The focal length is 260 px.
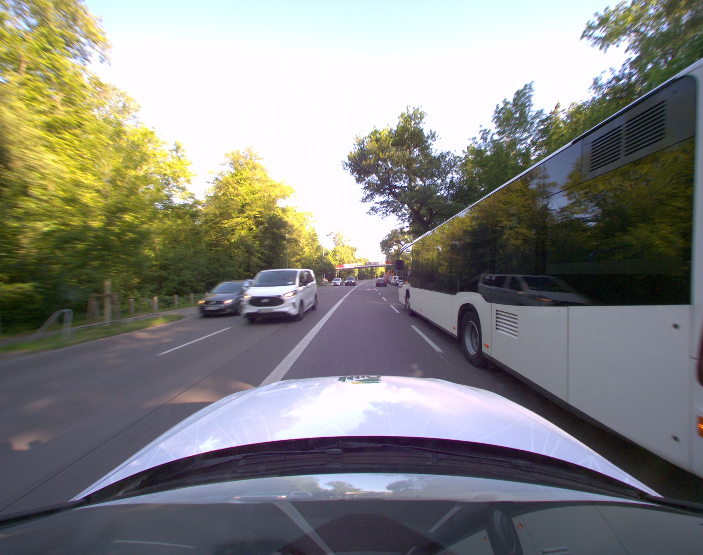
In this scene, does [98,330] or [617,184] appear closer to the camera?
[617,184]

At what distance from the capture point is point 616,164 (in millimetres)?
1993

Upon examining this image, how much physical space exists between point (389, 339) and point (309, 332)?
2362 millimetres

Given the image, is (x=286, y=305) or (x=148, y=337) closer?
(x=148, y=337)

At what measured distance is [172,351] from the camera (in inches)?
230

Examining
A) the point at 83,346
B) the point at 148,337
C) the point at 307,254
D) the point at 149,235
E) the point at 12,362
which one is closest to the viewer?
the point at 12,362

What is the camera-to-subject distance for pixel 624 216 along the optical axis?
78.8 inches

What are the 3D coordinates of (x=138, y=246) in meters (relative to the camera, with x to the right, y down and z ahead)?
(-7.36, -0.98, 8.91)

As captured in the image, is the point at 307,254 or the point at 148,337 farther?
the point at 307,254

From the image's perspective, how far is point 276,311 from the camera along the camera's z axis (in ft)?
31.3

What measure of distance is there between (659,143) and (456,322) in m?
3.90

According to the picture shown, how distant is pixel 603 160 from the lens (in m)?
2.08

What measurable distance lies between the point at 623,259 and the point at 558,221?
3745 millimetres

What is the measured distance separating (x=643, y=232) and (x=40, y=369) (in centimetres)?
880

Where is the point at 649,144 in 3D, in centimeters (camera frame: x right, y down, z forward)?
(198, -88, 178)

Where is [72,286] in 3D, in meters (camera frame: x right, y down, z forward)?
(-11.20, 0.39, 10.38)

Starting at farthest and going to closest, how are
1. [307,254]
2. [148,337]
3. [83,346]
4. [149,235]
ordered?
[307,254], [149,235], [148,337], [83,346]

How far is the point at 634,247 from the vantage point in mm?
1967

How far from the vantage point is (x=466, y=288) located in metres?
4.72

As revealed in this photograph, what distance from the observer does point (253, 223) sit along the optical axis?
1155 inches

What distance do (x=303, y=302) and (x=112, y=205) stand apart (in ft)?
25.1

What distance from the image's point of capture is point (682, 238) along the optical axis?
5.92 feet

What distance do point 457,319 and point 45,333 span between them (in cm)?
1322
